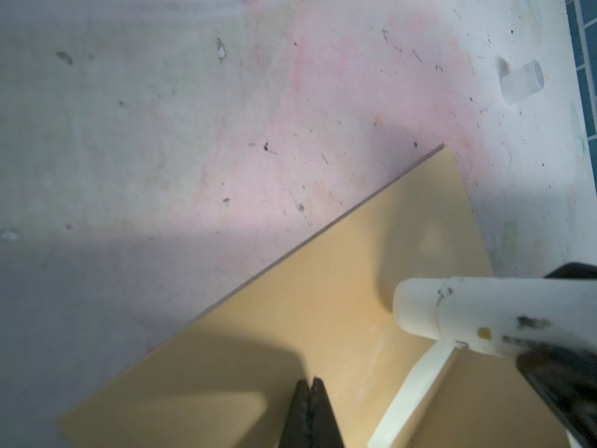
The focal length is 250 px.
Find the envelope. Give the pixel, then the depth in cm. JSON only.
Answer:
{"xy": [309, 290], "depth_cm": 10.3}

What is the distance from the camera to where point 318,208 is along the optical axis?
112mm

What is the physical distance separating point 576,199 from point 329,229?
0.436 m

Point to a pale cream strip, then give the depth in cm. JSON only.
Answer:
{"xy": [413, 392], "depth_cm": 12.4}

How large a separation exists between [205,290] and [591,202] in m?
0.572

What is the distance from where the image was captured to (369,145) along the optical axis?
0.135m

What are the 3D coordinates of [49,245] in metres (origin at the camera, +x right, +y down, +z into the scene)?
(-0.065, 0.005, 0.068)

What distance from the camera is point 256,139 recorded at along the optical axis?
103 mm

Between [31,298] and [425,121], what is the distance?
0.199 m

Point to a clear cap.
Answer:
(521,81)

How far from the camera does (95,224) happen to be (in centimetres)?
7.4

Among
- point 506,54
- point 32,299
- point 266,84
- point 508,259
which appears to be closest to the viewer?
point 32,299

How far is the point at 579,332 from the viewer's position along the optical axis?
59mm

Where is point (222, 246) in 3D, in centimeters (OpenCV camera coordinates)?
(-2.7, 0.8, 8.9)

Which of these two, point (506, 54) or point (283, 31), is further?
point (506, 54)

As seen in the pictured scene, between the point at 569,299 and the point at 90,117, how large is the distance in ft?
0.469

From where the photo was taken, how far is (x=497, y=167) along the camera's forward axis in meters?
0.216

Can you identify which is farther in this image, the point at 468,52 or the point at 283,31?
the point at 468,52

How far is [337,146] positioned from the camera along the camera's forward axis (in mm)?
124

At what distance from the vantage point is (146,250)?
3.08 inches

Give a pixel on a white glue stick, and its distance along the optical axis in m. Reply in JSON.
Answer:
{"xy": [463, 314], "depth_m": 0.085}
